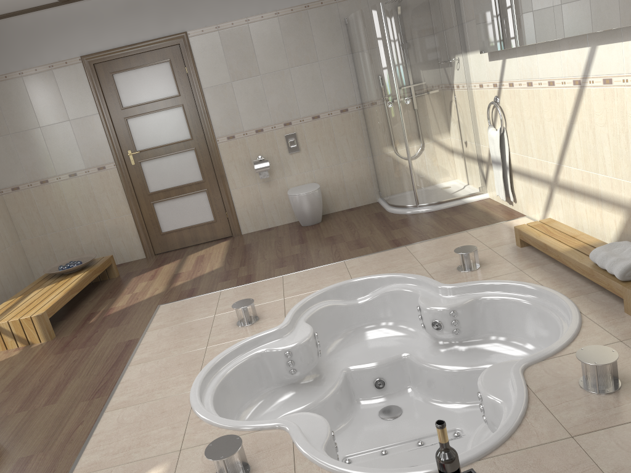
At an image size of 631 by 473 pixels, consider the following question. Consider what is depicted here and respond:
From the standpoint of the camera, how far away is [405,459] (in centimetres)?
294

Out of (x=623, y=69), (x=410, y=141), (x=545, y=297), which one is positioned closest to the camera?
(x=623, y=69)

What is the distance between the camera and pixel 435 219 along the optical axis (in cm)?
485

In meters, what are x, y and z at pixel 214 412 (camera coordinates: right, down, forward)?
(-0.50, 0.87, 2.72)

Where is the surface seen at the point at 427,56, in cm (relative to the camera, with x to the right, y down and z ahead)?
(98, -157, 479)

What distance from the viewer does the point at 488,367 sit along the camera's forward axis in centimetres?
254

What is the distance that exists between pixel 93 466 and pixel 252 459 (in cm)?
76

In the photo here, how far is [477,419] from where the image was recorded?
3129 mm

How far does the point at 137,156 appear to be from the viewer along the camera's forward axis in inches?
223

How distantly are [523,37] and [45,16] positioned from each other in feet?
14.4

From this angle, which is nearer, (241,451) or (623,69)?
(241,451)

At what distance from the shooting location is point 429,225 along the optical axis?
15.5 ft

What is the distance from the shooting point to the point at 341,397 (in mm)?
3365

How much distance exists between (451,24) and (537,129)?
146 cm

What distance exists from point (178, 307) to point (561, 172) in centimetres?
290

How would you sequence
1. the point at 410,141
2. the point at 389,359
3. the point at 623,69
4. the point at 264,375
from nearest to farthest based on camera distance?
the point at 623,69
the point at 264,375
the point at 389,359
the point at 410,141

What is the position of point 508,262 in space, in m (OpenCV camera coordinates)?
(1.25, 0.17, 3.55)

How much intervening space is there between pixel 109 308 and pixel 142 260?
1369mm

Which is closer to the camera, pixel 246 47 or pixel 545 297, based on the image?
pixel 545 297

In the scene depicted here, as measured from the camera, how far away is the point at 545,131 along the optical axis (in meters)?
3.73

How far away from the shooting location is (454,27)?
4.74 meters

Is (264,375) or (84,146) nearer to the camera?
(264,375)

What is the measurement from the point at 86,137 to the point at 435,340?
410cm
